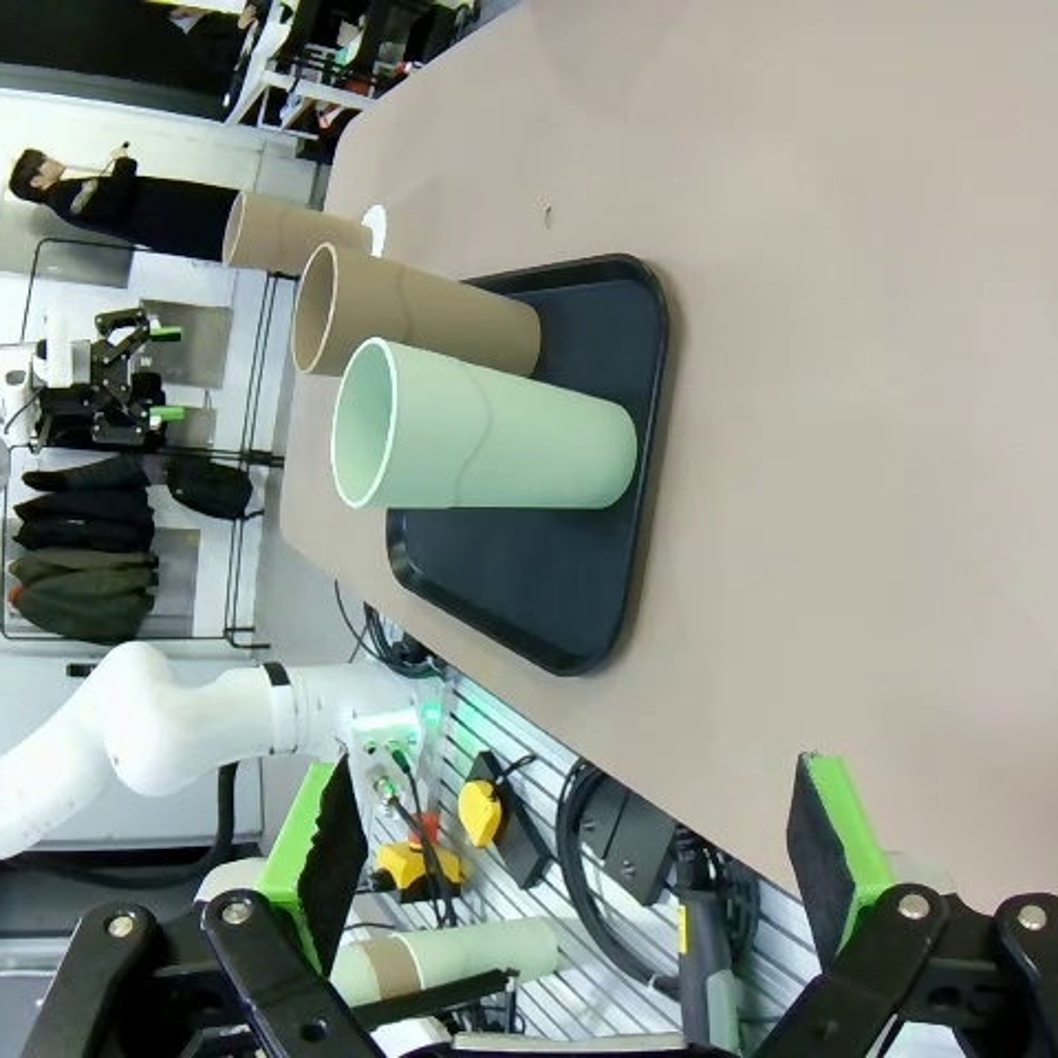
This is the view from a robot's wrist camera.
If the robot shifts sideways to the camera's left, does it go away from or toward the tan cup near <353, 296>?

toward

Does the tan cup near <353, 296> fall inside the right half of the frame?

no

